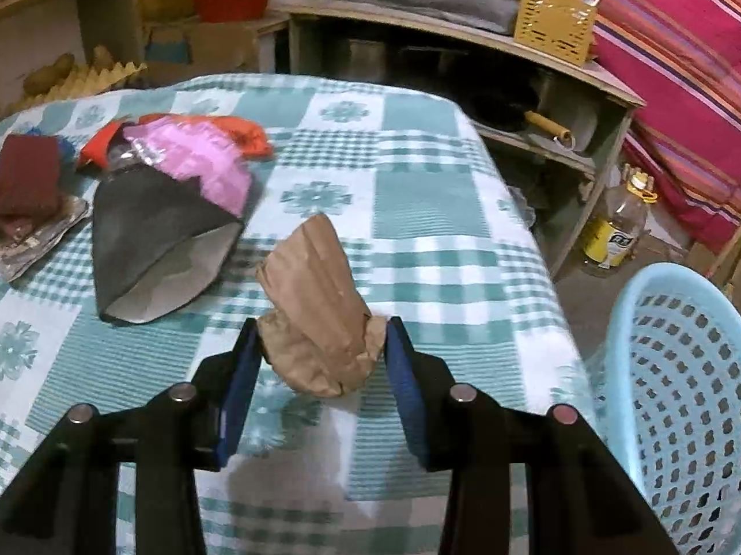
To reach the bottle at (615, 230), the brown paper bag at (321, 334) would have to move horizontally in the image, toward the right.
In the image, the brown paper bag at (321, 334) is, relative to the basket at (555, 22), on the left.
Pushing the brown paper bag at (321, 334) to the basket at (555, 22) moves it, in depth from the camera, farther
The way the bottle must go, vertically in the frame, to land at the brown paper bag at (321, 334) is down.
